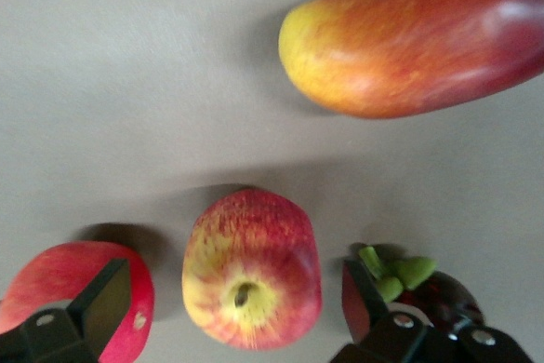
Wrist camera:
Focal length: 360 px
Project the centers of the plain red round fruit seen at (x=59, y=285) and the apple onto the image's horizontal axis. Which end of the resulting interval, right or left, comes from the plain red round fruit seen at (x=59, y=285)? Left.
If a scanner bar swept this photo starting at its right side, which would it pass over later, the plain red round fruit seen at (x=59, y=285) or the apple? The plain red round fruit.
